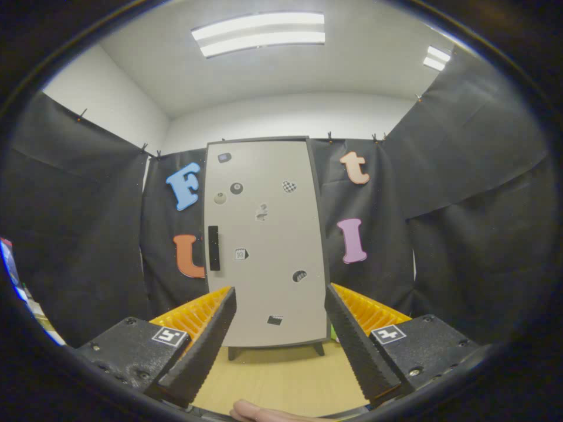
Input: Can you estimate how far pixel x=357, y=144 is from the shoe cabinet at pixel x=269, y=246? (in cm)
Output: 98cm
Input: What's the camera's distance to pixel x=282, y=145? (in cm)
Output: 42cm
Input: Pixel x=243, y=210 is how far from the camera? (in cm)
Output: 37cm
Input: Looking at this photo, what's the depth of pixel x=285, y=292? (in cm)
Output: 32cm
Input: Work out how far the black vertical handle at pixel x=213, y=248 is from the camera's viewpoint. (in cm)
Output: 33cm
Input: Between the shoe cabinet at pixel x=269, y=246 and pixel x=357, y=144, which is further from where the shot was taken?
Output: pixel x=357, y=144
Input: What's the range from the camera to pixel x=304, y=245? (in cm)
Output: 35cm
